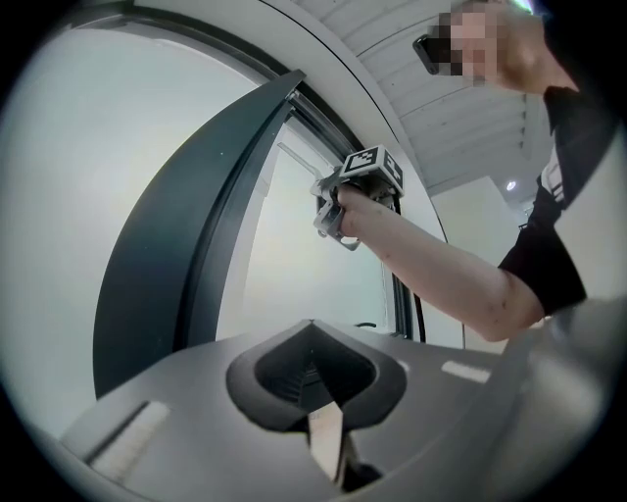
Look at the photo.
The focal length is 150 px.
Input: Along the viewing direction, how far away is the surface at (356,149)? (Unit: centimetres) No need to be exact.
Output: The surface at (356,149) sits about 113 centimetres away.
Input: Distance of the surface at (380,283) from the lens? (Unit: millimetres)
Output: Roughly 708 millimetres.
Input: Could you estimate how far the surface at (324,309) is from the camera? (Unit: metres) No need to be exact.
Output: 0.37 metres, roughly.
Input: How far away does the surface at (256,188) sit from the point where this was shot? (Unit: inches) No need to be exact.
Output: It's roughly 12 inches from the lens.
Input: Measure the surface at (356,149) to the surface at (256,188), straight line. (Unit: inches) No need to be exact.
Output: They're about 49 inches apart.
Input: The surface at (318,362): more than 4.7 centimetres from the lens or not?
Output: Yes
